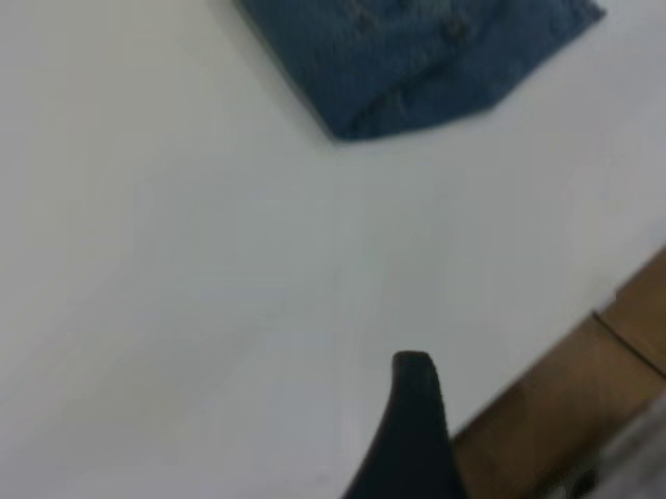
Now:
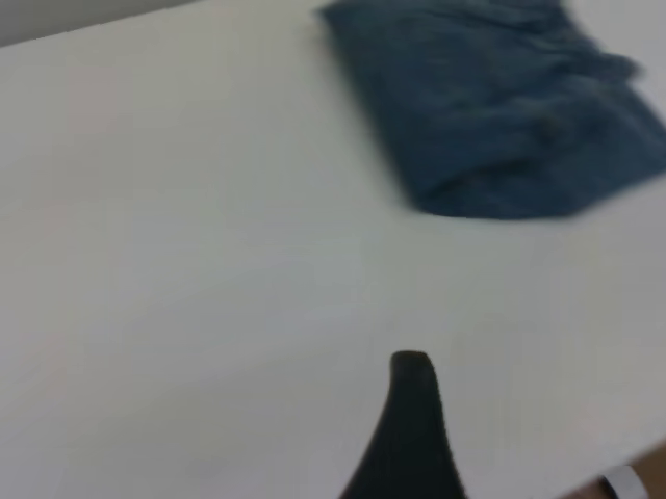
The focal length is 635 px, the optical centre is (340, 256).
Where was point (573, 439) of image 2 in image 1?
[527, 329]
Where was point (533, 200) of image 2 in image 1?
[451, 103]
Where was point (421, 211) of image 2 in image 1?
[342, 141]
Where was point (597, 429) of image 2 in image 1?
[547, 314]
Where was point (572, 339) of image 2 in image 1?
[512, 235]
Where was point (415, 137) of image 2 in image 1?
[322, 67]
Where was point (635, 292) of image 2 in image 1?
[563, 172]
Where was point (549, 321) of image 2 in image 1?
[488, 223]
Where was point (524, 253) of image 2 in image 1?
[454, 159]
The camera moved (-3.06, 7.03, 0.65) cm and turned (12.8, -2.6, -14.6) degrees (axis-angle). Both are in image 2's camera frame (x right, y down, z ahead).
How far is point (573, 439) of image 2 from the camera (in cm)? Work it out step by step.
In image 1: (527, 329)
Lens distortion: small
With the camera's turn undone = (527, 329) rotated by (-12.8, 2.6, 14.6) degrees = (526, 533)
Shift in y = 533 - 439 = 94 px
Pixels from centre = 533 - 256 = 277 px
Depth = (focal length * move down - pixels from centre * move ahead) / shift = (635 * 7.03 - 277 * 0.65) / 94 = (4464.05 - 180.05) / 94 = 4284 / 94 = 45.6 cm
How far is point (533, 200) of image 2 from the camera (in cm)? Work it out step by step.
In image 1: (451, 103)
Lens distortion: small
With the camera's turn undone = (451, 103) rotated by (-12.8, 2.6, 14.6) degrees = (495, 281)
Shift in y = 281 - 200 = 81 px
Pixels from centre = 281 - 256 = 25 px
Depth = (focal length * move down - pixels from centre * move ahead) / shift = (635 * 7.03 - 25 * 0.65) / 81 = (4464.05 - 16.25) / 81 = 4447.8 / 81 = 54.9 cm
